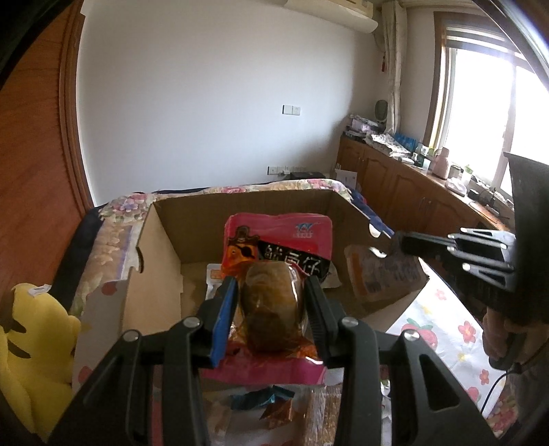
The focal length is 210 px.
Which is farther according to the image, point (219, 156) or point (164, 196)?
point (219, 156)

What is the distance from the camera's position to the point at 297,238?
131 mm

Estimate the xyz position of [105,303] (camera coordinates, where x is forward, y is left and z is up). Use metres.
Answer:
(0.243, 0.268, -0.122)

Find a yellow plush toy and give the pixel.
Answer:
(31, 343)

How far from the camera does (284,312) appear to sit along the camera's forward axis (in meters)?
0.095

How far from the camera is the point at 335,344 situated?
0.069m

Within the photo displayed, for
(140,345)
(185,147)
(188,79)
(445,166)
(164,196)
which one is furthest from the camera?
(185,147)

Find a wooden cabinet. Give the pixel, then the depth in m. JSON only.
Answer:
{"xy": [412, 192], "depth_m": 1.292}

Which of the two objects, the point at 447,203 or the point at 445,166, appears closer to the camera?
the point at 447,203

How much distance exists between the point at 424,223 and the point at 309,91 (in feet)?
4.840

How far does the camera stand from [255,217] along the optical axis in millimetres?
142

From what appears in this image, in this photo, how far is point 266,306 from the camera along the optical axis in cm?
9.6

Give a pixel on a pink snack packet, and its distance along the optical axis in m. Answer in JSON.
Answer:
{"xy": [275, 254], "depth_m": 0.129}

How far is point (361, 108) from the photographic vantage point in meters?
1.830

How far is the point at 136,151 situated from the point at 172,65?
0.792 metres

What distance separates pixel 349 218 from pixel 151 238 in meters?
0.293

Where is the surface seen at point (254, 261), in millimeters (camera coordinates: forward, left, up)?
(122, 10, -20)

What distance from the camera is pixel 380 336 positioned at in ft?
0.231

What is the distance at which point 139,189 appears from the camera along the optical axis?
5.440ft

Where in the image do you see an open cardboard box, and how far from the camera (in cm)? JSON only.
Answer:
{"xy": [161, 247], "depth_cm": 26.6}

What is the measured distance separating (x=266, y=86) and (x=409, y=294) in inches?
72.53
